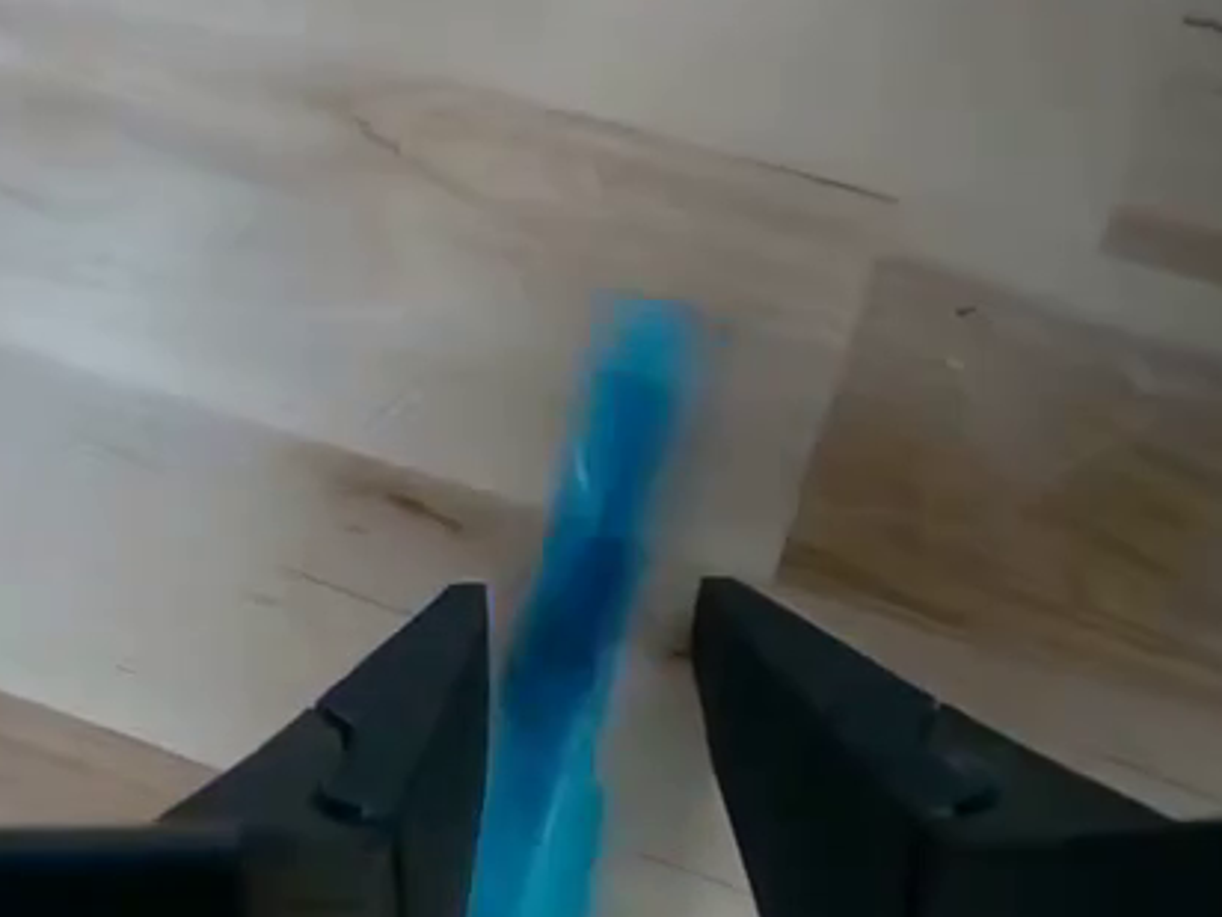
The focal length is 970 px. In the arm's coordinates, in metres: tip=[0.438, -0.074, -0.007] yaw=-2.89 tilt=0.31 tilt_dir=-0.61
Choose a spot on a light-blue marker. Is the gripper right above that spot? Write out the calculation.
Light-blue marker: pixel (624, 428)
Where the gripper would land: (603, 620)
Offset right in the image ≈ 0.002 m
Offset up in the image ≈ 0.022 m
Image right, in the arm's axes = (cos(yaw), sin(yaw)) = (cos(-2.89), sin(-2.89)) = (-0.969, -0.249)
Image up, in the arm's axes = (-sin(yaw), cos(yaw)) = (0.249, -0.969)
Move = offset right × image right + offset up × image up = 0.002 × (-0.969, -0.249) + 0.022 × (0.249, -0.969) = (0.004, -0.022) m
Goal = tip + move = (0.438, -0.074) + (0.004, -0.022) = (0.442, -0.096) m
Distance to move = √(0.004² + (-0.022)²) = 0.022 m
Lined up (within 0.02 m)? 0.022 ≥ 0.02, so no
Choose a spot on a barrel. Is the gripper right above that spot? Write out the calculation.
Barrel: pixel (570, 618)
Where the gripper would land: (603, 620)
Offset right in the image ≈ -0.004 m
Offset up in the image ≈ 0.001 m
Image right, in the arm's axes = (cos(yaw), sin(yaw)) = (cos(-2.89), sin(-2.89)) = (-0.969, -0.249)
Image up, in the arm's axes = (-sin(yaw), cos(yaw)) = (0.249, -0.969)
Move = offset right × image right + offset up × image up = -0.004 × (-0.969, -0.249) + 0.001 × (0.249, -0.969) = (0.004, 0.000) m
Goal = tip + move = (0.438, -0.074) + (0.004, 0.000) = (0.442, -0.074) m
Distance to move = √(0.004² + 0.000²) = 0.004 m
Lined up (within 0.02 m)? 0.004 < 0.02, so yes
